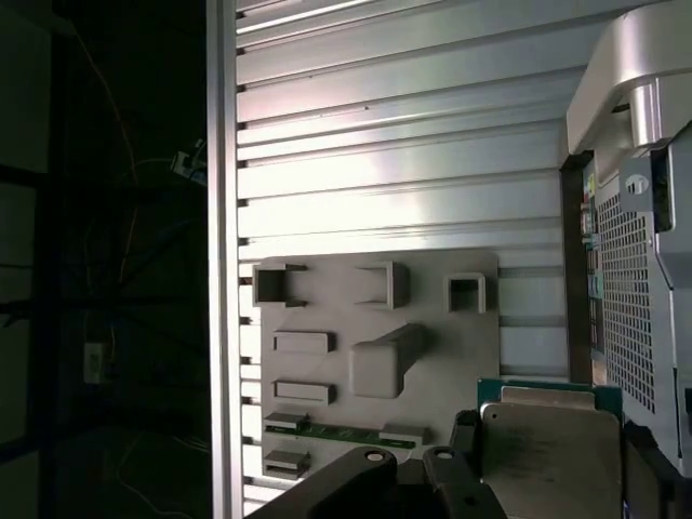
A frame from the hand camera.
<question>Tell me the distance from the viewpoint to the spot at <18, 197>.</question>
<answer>The camera sees the spot at <18, 197> at a depth of 154 cm.</answer>
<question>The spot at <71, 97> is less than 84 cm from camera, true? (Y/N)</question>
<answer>N.</answer>
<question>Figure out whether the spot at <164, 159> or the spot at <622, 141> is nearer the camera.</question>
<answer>In the depth comparison of the spot at <622, 141> and the spot at <164, 159>, the closer one is the spot at <622, 141>.</answer>
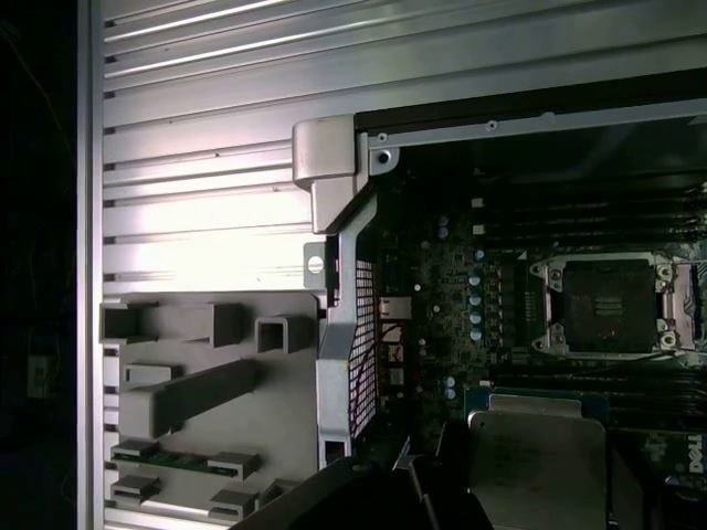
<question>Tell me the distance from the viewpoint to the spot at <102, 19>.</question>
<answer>The camera sees the spot at <102, 19> at a depth of 43 cm.</answer>
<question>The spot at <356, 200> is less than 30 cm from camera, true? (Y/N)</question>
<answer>Y.</answer>
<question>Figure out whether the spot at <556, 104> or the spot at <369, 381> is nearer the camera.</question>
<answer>In the depth comparison of the spot at <369, 381> and the spot at <556, 104>, the closer one is the spot at <556, 104>.</answer>
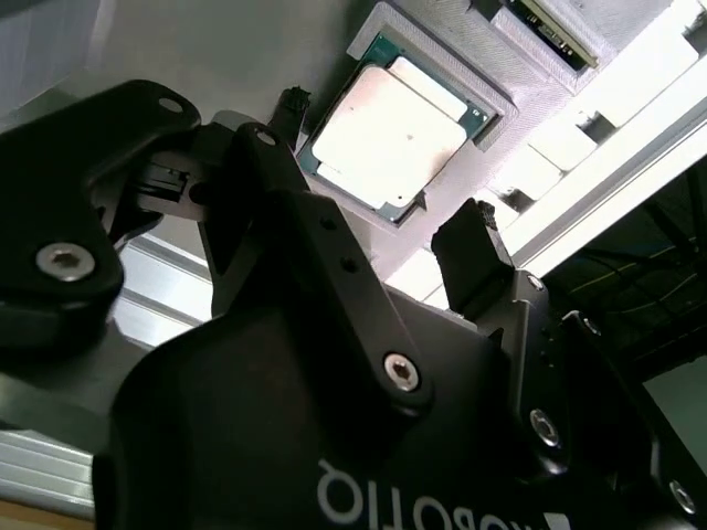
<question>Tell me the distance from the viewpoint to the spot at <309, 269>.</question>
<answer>The camera sees the spot at <309, 269> at a depth of 8 cm.</answer>
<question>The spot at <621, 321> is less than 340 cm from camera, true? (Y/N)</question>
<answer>Y.</answer>
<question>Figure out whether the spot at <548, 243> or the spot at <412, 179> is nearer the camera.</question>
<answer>In the depth comparison of the spot at <412, 179> and the spot at <548, 243>, the closer one is the spot at <412, 179>.</answer>
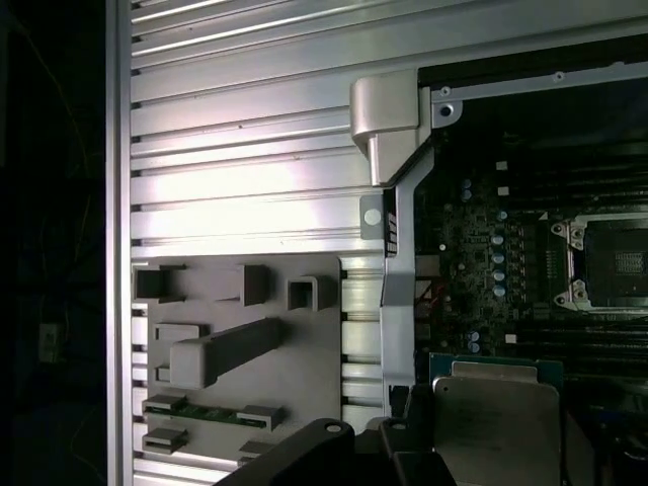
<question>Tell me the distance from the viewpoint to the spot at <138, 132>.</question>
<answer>The camera sees the spot at <138, 132> at a depth of 41 cm.</answer>
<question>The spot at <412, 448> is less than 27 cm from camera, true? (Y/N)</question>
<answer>Y.</answer>
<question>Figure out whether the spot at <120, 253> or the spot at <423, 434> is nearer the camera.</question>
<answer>In the depth comparison of the spot at <423, 434> and the spot at <120, 253>, the closer one is the spot at <423, 434>.</answer>
